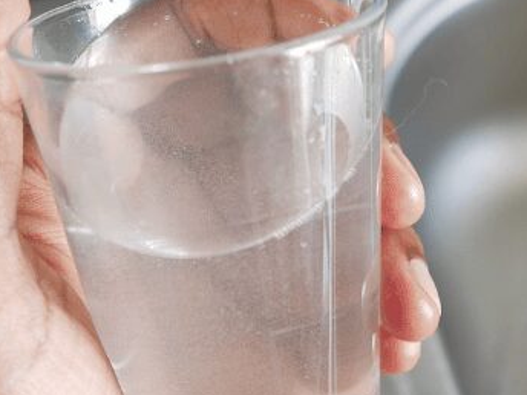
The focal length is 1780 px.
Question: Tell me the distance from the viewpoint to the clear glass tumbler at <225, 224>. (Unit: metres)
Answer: 0.371 metres.

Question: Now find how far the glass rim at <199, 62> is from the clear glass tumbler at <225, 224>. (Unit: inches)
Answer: 1.6 inches.

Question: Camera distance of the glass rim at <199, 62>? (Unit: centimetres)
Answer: 34.8 centimetres.

